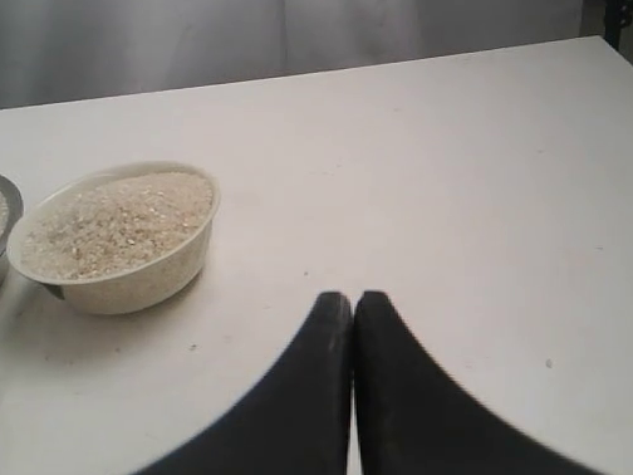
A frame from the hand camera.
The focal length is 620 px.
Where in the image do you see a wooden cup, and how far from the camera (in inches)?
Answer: Wooden cup not found.
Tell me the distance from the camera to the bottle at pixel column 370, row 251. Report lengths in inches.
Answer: No bottle in this image.
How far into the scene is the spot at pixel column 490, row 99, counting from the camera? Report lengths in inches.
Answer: 22.0 inches.
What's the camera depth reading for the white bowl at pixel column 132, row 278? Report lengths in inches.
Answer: 13.4 inches.
